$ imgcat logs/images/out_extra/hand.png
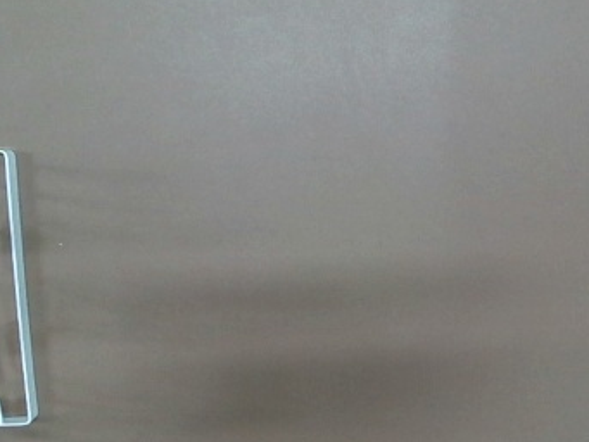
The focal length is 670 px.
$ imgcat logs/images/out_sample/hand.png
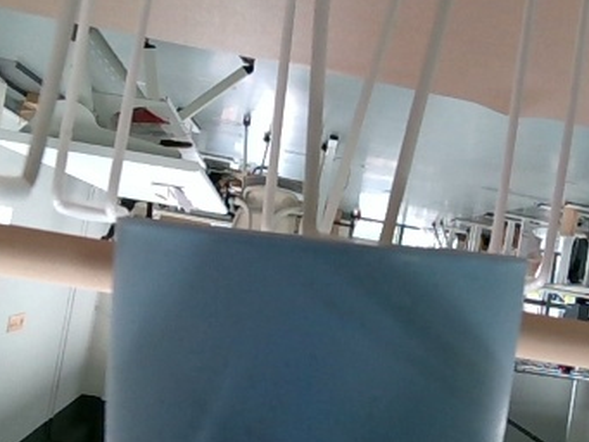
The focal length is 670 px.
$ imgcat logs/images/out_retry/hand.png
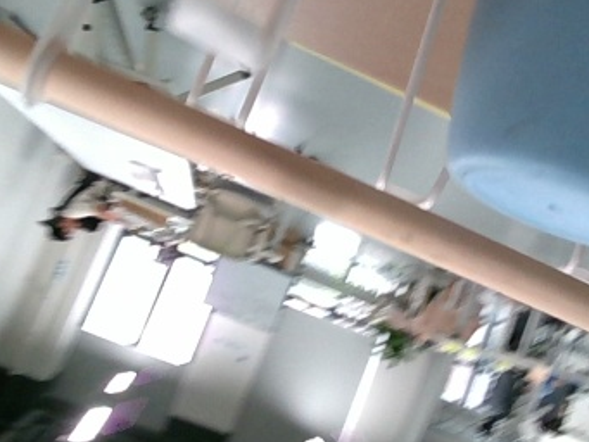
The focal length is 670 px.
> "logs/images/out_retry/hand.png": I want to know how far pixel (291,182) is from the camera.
Approximately 184 millimetres.
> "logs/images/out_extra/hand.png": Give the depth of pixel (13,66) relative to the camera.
Approximately 540 millimetres.
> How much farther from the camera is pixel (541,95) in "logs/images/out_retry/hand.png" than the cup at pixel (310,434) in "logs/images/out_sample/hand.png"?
28 millimetres.
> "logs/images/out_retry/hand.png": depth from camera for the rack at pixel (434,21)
Approximately 239 millimetres.
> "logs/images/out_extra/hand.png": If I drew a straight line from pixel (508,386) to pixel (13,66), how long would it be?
Approximately 478 millimetres.
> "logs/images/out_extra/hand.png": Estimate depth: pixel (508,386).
Approximately 554 millimetres.
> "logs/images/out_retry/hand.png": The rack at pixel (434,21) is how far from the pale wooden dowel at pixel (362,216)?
Approximately 92 millimetres.
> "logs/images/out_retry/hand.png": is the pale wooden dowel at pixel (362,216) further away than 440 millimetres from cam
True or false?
False.
